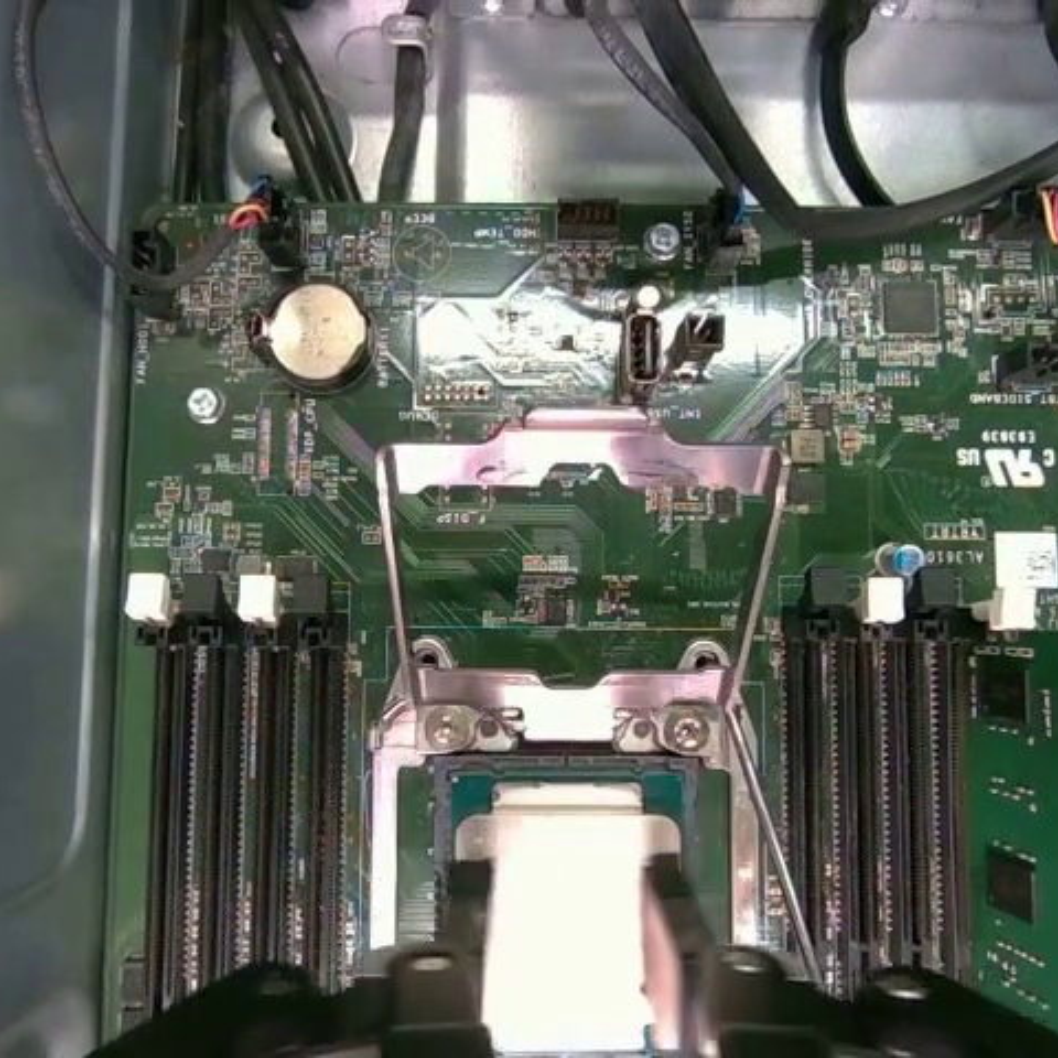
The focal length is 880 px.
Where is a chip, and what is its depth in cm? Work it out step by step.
Pixel: (911, 298)
Opposite edges: (882, 307), (937, 307)
Apparent size = 937 - 882 = 55 px
Actual size ≈ 1.2 cm
Distance from the camera = focal length × actual size / apparent size = 880 × 1.2 / 55 = 19.2 cm
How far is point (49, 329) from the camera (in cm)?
15.5
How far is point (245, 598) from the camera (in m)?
0.159
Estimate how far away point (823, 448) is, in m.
0.179
